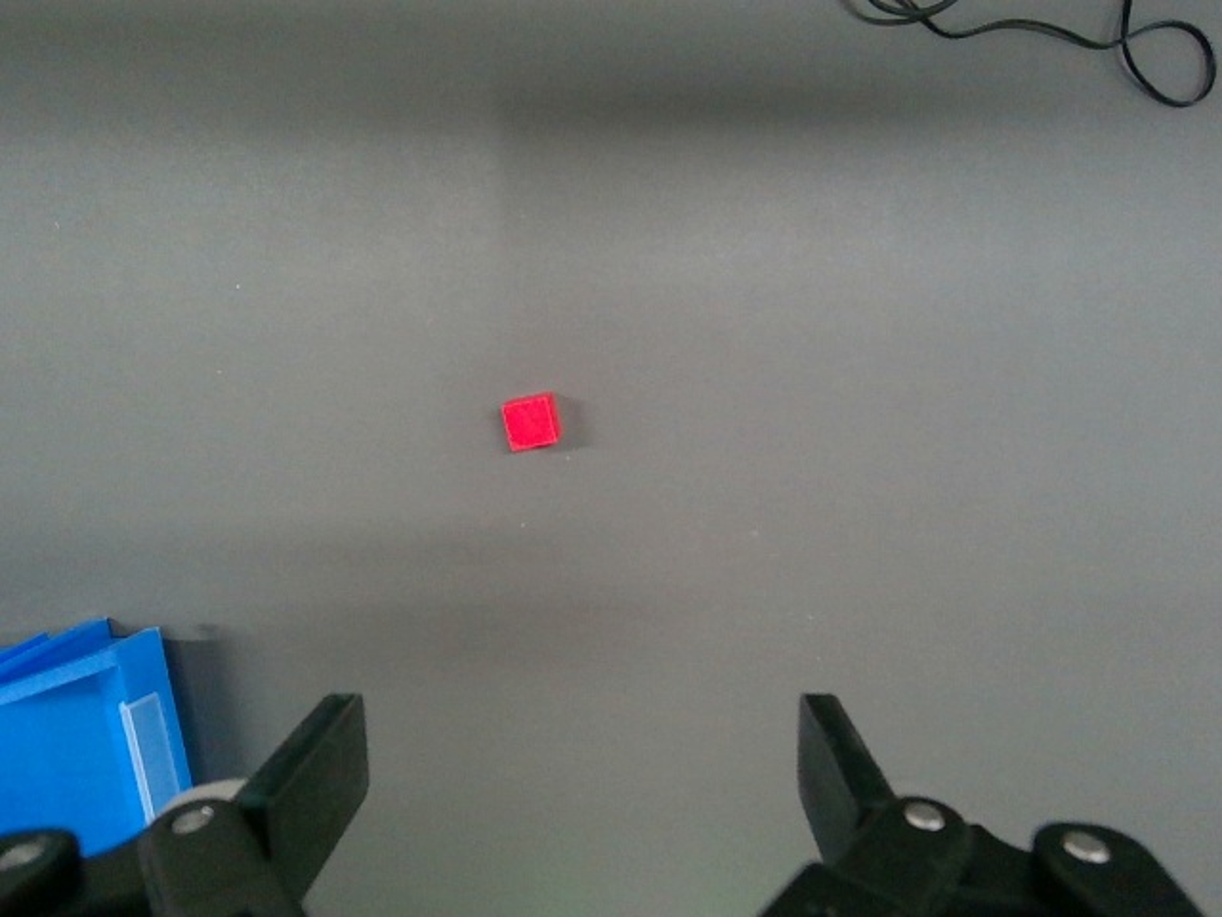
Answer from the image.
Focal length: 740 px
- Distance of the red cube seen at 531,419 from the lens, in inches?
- 23.0 in
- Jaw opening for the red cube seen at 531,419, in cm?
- 4.2 cm
